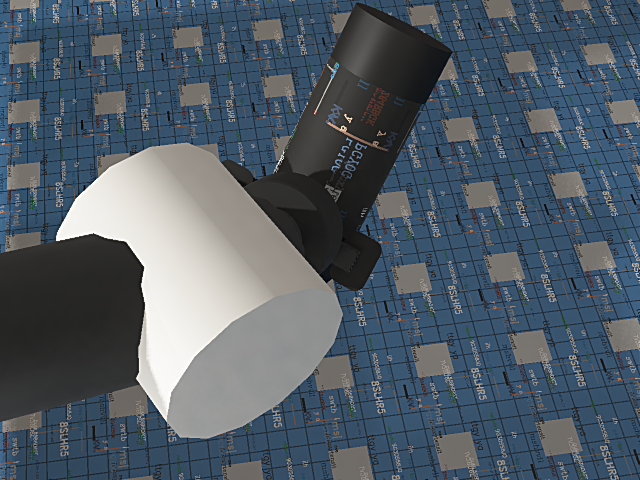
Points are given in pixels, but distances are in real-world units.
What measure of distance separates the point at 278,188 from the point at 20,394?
242mm

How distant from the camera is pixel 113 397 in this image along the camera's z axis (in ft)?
5.997

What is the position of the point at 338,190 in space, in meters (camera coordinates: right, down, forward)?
(0.013, -0.035, 0.761)

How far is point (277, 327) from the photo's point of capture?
1.763 ft

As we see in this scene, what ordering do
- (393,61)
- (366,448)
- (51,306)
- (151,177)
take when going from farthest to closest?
(366,448) → (393,61) → (151,177) → (51,306)

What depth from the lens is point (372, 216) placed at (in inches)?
81.62

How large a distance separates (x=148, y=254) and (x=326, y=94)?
0.851 ft

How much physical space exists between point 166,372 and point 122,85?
182.8 cm

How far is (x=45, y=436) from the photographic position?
1.782 meters

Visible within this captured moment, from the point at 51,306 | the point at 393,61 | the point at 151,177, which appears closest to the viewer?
the point at 51,306

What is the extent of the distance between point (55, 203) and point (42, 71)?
36.7 centimetres

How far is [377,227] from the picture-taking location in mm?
2057

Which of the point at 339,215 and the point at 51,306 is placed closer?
the point at 51,306

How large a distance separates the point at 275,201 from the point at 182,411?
20.4 cm

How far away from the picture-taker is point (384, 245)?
79.99 inches

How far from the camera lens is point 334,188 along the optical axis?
0.760m

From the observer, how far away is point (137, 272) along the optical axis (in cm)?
53.2

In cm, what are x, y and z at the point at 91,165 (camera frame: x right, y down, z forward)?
(-45.0, -14.7, 213.8)

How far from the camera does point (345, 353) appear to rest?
1.888 meters

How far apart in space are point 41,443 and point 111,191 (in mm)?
1316

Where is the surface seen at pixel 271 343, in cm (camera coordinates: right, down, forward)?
(-2.4, 5.2, 54.5)

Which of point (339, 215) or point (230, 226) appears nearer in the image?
point (230, 226)

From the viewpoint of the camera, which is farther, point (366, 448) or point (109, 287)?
point (366, 448)
